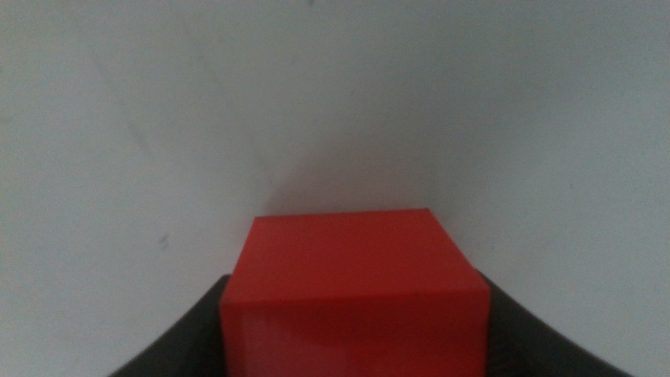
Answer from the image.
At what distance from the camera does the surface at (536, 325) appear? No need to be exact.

88 mm

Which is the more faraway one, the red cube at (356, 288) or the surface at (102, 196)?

the surface at (102, 196)

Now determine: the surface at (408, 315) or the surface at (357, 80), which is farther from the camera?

the surface at (357, 80)

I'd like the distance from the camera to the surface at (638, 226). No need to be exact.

148 mm

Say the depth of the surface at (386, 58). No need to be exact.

131 mm

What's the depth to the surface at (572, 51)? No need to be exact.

134 mm

